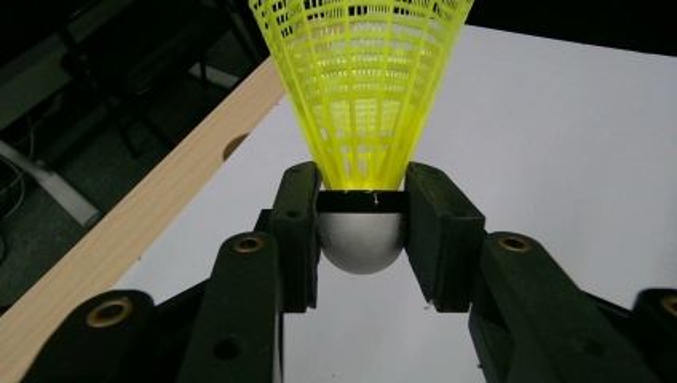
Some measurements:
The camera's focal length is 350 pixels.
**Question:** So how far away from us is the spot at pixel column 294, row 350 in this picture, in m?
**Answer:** That's 0.236 metres.

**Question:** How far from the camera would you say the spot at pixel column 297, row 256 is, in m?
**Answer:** 0.076 metres from the camera.

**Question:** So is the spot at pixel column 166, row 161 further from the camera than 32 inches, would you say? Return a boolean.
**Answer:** false

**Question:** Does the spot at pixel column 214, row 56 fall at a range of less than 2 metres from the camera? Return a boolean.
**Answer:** true

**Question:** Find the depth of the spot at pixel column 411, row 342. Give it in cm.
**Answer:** It's roughly 22.6 centimetres from the lens.

